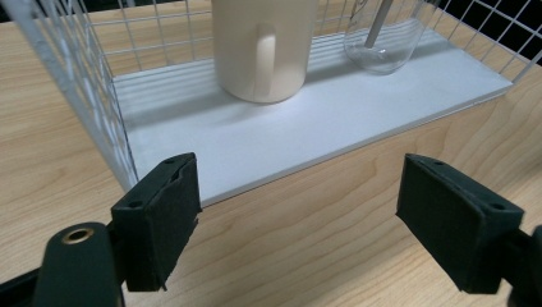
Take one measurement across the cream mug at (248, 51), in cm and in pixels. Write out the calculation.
Real size ≈ 7.6 cm
Endpoints: (214, 51), (308, 51)
Size in the image = 308 - 214 = 94 px
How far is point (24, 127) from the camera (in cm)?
22.4
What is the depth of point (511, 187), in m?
0.238
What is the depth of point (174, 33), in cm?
32.9
